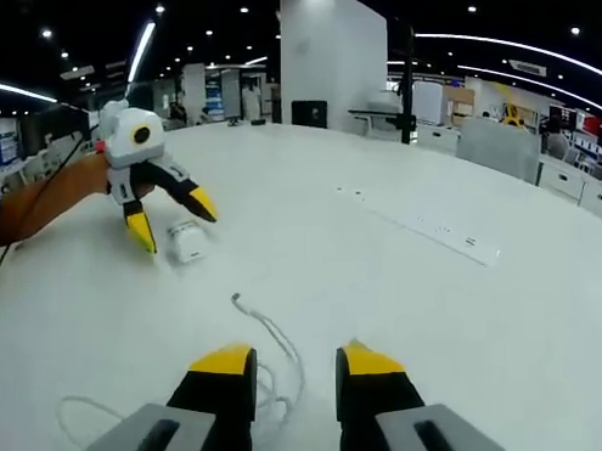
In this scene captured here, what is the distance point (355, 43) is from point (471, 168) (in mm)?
2671

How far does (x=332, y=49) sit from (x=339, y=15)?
465 millimetres

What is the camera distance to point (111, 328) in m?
0.160

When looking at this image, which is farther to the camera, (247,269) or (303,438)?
(247,269)

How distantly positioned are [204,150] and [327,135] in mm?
514

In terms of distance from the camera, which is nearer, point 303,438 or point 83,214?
point 303,438

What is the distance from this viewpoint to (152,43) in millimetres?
3540

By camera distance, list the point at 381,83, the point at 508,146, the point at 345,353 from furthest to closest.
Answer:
the point at 381,83, the point at 508,146, the point at 345,353

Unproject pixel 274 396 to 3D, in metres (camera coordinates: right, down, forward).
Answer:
(-0.015, 0.105, 0.130)

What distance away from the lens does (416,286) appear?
219 mm

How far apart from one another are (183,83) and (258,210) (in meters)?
6.271

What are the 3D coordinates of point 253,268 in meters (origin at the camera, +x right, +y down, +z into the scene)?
(-0.047, 0.042, 0.247)

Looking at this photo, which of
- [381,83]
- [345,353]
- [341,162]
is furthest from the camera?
[381,83]

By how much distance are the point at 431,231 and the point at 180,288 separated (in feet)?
0.997

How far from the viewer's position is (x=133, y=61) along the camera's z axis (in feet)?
12.691

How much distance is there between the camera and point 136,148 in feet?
0.847

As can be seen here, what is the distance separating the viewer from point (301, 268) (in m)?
0.248

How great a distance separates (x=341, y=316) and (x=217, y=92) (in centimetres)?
637.8

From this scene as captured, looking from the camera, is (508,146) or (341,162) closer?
(341,162)

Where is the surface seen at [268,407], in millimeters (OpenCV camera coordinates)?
(-19, 109, 124)

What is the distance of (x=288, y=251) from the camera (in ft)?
0.899

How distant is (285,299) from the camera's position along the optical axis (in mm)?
209

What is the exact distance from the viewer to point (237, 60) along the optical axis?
5.174 meters
